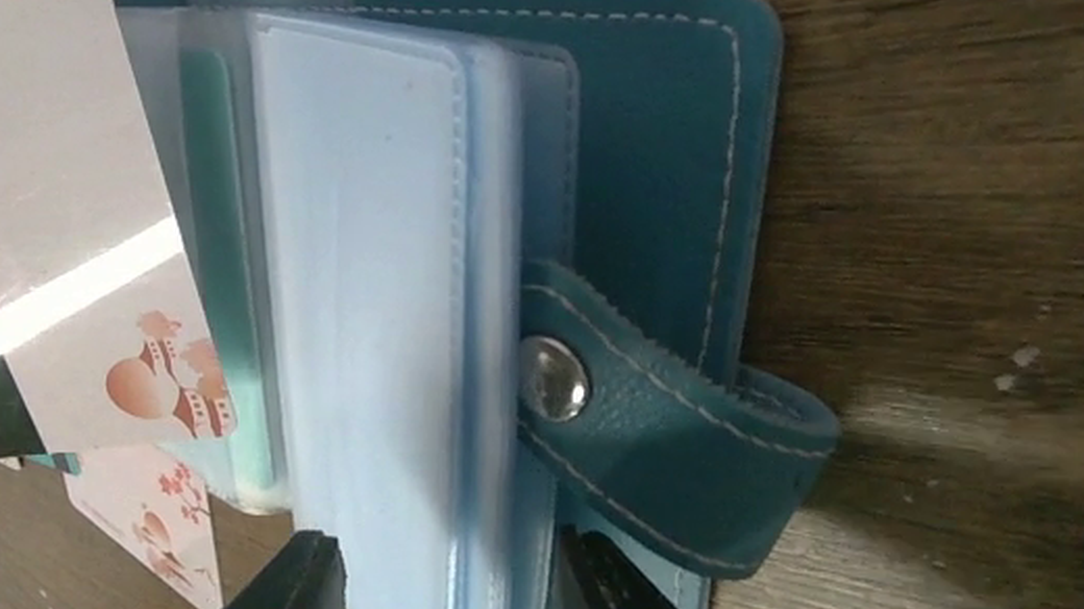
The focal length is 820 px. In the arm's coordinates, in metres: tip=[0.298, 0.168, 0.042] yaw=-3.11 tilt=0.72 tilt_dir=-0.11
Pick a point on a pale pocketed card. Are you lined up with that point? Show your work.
Pale pocketed card: at (140, 495)
Going straight down, the gripper lands at: (464, 567)
Offset right in the picture ~ -0.139 m
Offset up in the picture ~ -0.067 m (as if seen from straight overhead; perspective puts the point's pixel above the landing spot)
Picture right, in the arm's axes = (cos(yaw), sin(yaw)) = (cos(-3.11), sin(-3.11)) = (-1.000, -0.032)
Picture up, in the arm's axes = (-sin(yaw), cos(yaw)) = (0.032, -1.000)
Move = offset right * picture right + offset up * picture up = -0.139 * (-1.000, -0.032) + (-0.067) * (0.032, -1.000) = (0.137, 0.071) m
Target = tip + move = (0.298, 0.168) + (0.137, 0.071) = (0.435, 0.239) m
Length of the move = sqrt(0.137**2 + 0.071**2) = 0.154 m
Lined up (within 0.02 m)? 0.154 >= 0.02, so no
